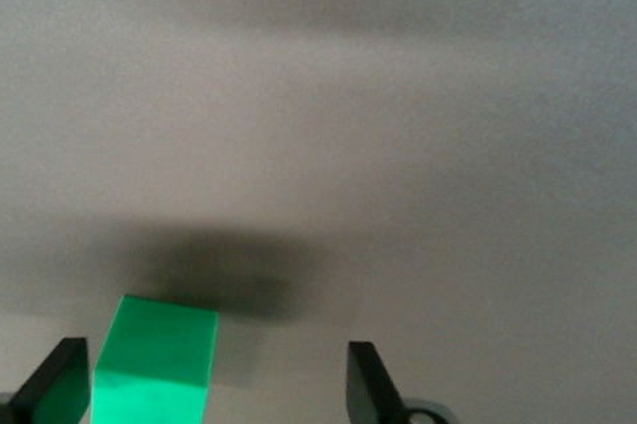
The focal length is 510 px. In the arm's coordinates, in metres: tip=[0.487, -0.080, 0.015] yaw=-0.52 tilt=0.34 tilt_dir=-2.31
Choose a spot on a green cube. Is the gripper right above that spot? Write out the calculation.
Green cube: at (156, 361)
Going straight down, the gripper lands at: (217, 379)
Gap right in the picture ≈ -0.017 m
Gap up in the picture ≈ 0.013 m
Picture right, in the arm's axes = (cos(yaw), sin(yaw)) = (cos(-0.52), sin(-0.52)) = (0.868, -0.497)
Picture up, in the arm's axes = (-sin(yaw), cos(yaw)) = (0.497, 0.868)
Move = gap right * picture right + gap up * picture up = -0.017 * (0.868, -0.497) + 0.013 * (0.497, 0.868) = (-0.008, 0.020) m
New position = tip + move = (0.487, -0.080) + (-0.008, 0.020) = (0.479, -0.060) m
Distance to move = sqrt((-0.008)^2 + 0.020^2) = 0.022 m
Lined up (within 0.02 m)? 0.022 >= 0.02, so no
